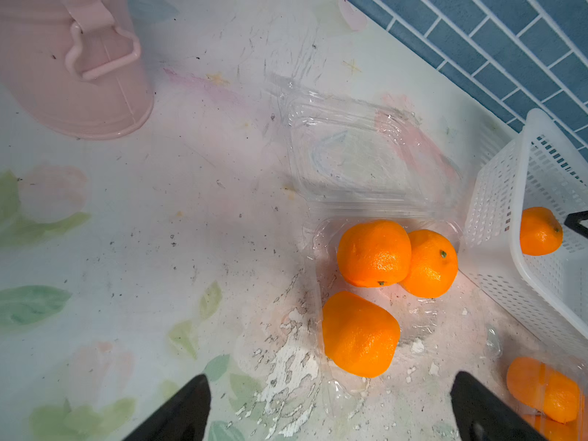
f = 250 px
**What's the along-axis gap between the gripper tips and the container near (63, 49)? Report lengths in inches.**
4.3 inches

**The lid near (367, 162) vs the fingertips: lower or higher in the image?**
Higher

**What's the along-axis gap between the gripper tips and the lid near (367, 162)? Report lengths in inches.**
10.9 inches

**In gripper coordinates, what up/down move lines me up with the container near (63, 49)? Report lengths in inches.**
Up 4.5 inches

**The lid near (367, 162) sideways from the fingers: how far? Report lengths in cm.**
Right 4.9 centimetres

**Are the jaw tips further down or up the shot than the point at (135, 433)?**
Up

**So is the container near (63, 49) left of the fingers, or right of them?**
Left

